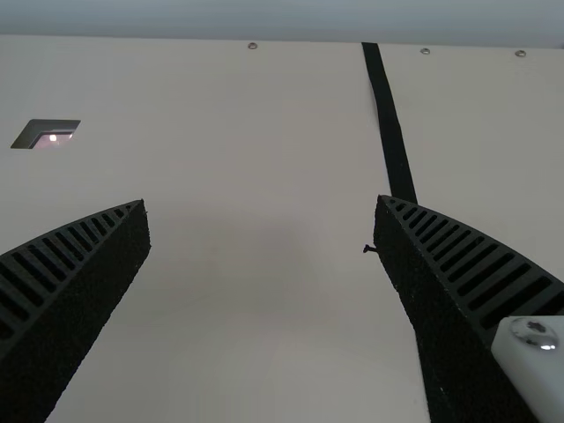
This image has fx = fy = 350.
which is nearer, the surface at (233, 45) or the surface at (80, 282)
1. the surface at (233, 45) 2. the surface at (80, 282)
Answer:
2
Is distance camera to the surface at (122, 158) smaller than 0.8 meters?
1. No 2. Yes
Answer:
2
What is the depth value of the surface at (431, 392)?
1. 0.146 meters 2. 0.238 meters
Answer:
2
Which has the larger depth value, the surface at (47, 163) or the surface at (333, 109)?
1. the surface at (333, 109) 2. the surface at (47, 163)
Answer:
1
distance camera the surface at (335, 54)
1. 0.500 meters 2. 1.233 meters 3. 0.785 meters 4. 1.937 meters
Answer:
1
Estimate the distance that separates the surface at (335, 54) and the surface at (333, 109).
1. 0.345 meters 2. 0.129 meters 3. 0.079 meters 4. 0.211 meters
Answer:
2
